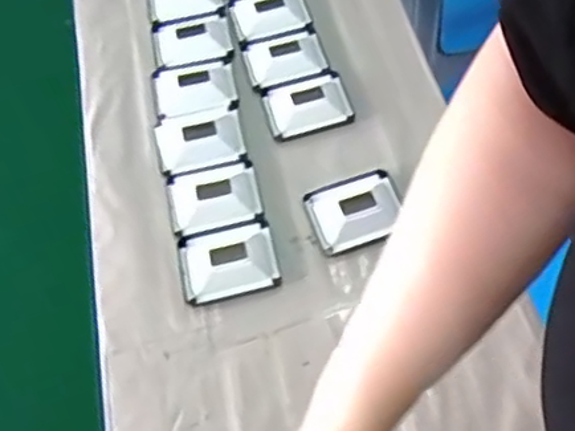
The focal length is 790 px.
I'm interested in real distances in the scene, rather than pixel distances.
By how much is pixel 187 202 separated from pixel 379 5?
1.596 feet

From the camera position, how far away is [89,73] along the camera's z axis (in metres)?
0.824

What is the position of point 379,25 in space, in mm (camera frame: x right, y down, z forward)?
(126, -258, 1073)

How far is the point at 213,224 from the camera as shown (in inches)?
27.65

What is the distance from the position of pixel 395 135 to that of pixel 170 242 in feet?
0.749

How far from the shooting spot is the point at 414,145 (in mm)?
732

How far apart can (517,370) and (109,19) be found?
0.593 metres

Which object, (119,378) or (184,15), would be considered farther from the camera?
(184,15)

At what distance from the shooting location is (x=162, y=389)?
2.052ft

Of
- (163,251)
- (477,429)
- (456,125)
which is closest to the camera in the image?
(456,125)

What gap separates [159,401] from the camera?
0.621 m

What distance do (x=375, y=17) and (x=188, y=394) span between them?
0.630m

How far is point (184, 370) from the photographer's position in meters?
0.630

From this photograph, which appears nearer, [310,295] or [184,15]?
[310,295]

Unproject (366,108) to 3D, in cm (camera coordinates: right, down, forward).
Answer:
(7.7, -10.4, 76.7)

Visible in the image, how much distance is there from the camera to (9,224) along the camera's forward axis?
6.617ft

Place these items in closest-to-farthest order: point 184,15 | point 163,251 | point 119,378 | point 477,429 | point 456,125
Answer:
point 456,125 → point 477,429 → point 119,378 → point 163,251 → point 184,15

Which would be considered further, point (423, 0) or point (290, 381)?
point (423, 0)

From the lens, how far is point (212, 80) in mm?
794

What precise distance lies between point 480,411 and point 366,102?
1.067ft

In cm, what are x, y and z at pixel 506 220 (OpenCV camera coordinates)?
(10.2, 0.2, 36.0)

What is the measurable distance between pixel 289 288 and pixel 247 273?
0.121ft

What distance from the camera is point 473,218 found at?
364 millimetres
